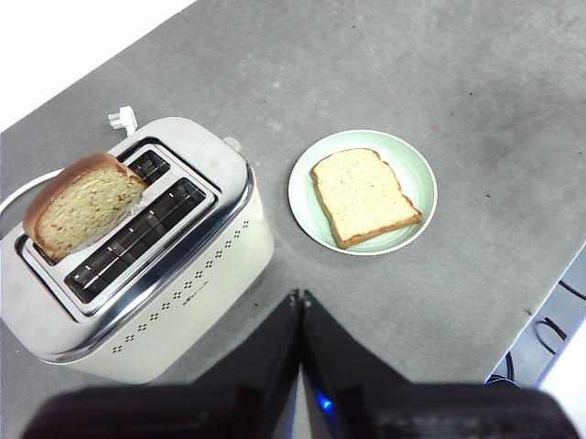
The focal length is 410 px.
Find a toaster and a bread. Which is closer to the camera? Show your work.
Toaster: at (114, 311), depth ≈ 34.7 cm
Bread: at (364, 205), depth ≈ 56.9 cm
Depths: 34.7 < 56.9
Closer to the camera: toaster
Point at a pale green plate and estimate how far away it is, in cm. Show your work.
Pixel: (414, 173)
Edge pixels: (288, 192), (437, 192)
Span in pixels = 437 - 288 = 149 px
True span ≈ 20.3 cm
Depth = focal length * true span / span in pixels = 410 * 20.3 / 149 = 55.9 cm
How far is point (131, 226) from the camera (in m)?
0.40
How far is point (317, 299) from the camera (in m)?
0.53
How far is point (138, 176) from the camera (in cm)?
41.6
